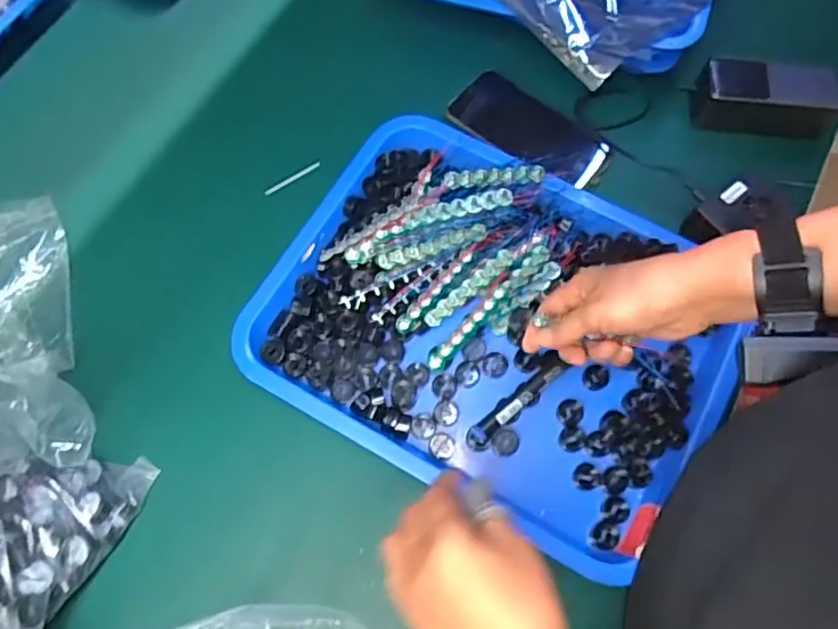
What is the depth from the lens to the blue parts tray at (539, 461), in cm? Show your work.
Edges: (311, 216), (702, 442)
Real size across the line of sight ≈ 38.3 cm
Size in pixels = √((702 − 311)² + (442 − 216)²) = 452 px
Focal length ≈ 640 px
Distance from the camera = focal length × real size ÷ size in pixels = 640 × 38.3 ÷ 452 = 54.2 cm
